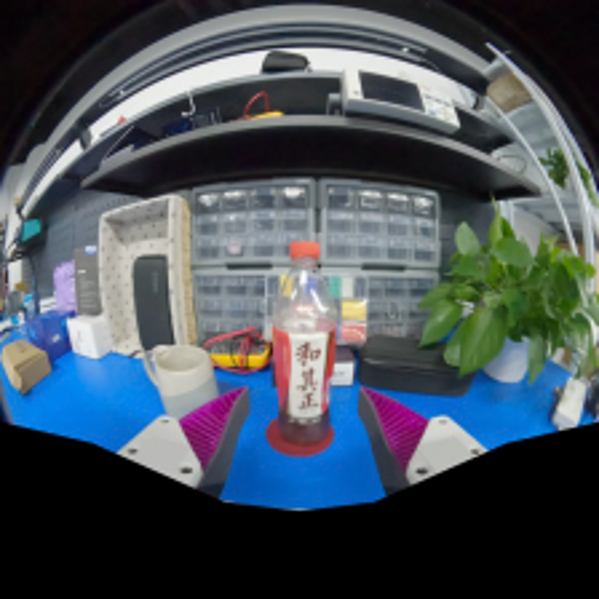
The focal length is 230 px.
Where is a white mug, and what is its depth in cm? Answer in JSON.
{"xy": [183, 375], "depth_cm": 22.2}
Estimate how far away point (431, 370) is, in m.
0.31
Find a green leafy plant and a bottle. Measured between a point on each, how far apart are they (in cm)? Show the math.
Green leafy plant: pixel (490, 282), depth ≈ 28.4 cm
Bottle: pixel (303, 319), depth ≈ 19.7 cm
Difference in the image plane ≈ 31.1 cm
Depth difference = 28.4 − 19.7 = 8.7 cm
Total distance = √(difference in the image plane² + depth difference²) = √(31.1² + 8.7²) = 32.3 cm
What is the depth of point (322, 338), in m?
0.20
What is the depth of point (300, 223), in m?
0.46
